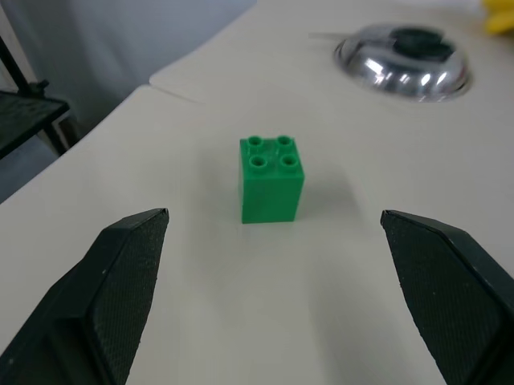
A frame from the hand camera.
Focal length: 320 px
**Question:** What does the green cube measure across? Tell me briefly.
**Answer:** 0.031 m wide.

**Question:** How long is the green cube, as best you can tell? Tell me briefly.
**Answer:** Around 0.048 m long.

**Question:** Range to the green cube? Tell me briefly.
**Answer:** It's about 0.160 m away.

